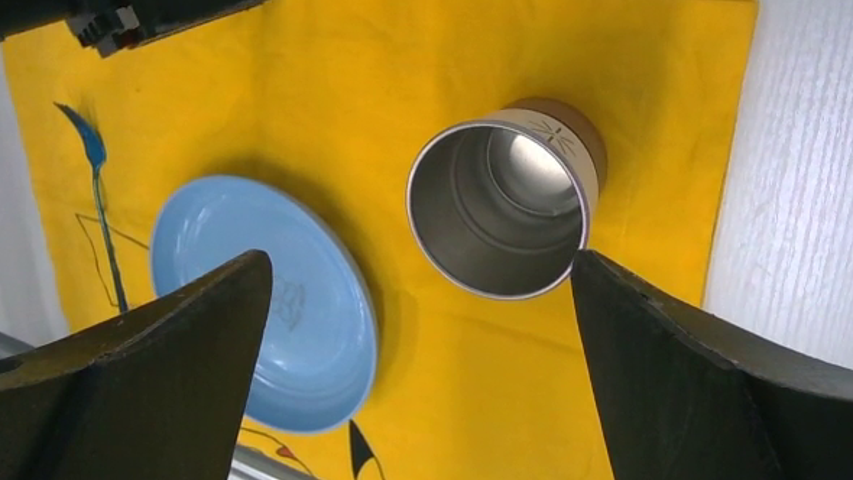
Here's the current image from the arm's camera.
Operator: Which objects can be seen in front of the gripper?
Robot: A cup, a plate and a fork.
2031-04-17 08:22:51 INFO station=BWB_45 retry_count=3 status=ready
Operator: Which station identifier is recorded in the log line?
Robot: BWB_45
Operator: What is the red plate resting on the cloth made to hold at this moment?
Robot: The plate is light blue rather than red, and no food is visible on it.
Operator: What distance along the pointing axis separates the jaws from the fork located at <93, 151> (cm)? Round it. Leave out the unit.
Robot: 23
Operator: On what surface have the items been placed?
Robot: A yellow cloth on a table.
